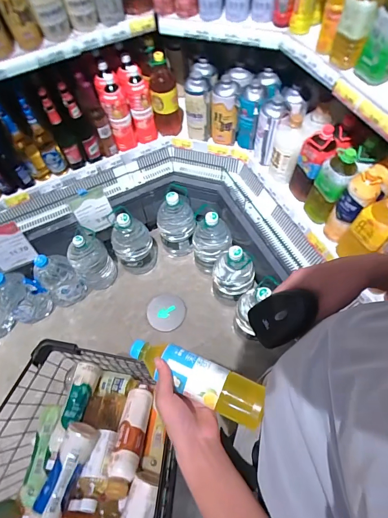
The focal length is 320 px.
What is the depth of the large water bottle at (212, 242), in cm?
150.5
